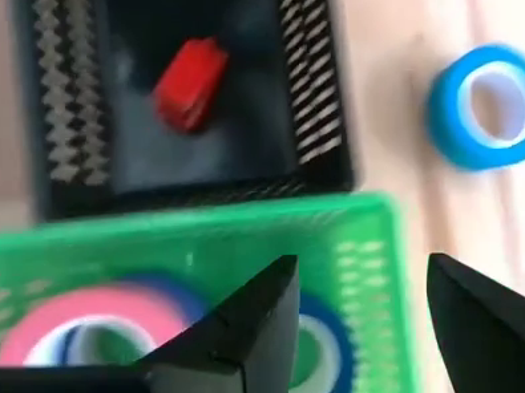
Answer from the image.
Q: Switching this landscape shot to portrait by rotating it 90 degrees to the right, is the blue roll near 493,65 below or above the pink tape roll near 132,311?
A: Below
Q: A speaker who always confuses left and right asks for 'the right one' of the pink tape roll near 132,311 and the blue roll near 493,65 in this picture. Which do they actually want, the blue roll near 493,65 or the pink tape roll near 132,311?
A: The pink tape roll
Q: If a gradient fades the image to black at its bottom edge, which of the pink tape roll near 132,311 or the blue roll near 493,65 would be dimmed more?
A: The pink tape roll
